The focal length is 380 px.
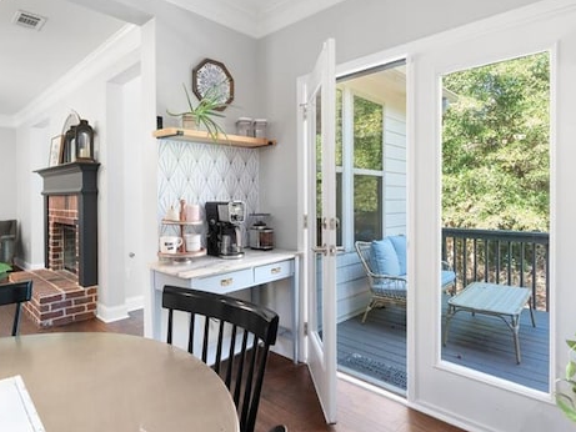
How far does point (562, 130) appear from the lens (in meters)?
1.74

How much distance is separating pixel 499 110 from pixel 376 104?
2107mm

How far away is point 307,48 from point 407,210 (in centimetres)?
135

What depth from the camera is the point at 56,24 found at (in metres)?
2.84

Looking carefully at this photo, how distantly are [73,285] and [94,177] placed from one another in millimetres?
1132

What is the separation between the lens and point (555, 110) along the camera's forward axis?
1758 mm

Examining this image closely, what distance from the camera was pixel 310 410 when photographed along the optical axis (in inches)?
85.6

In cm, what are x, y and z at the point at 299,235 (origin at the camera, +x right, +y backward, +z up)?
(8, -278, -14)

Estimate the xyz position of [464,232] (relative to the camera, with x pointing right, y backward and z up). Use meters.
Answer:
(0.94, -2.10, -0.09)

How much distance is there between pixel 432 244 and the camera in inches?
83.1

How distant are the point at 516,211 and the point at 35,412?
6.83 ft

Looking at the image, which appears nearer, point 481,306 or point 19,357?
point 19,357

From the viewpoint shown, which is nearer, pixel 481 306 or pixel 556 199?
pixel 556 199

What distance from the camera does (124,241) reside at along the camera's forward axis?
380 cm

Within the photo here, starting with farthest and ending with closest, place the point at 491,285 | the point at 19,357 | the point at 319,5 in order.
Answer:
the point at 319,5 > the point at 491,285 > the point at 19,357

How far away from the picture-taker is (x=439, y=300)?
7.01 feet

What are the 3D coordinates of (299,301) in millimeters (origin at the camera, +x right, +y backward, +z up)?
(73, -2741, -608)

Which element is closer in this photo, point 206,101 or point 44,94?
point 206,101

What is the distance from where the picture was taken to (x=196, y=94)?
255 cm

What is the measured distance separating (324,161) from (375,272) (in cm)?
174

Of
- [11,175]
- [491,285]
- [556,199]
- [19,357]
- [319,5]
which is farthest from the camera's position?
[11,175]

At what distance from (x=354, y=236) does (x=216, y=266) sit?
185 centimetres

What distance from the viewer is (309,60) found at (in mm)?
2638
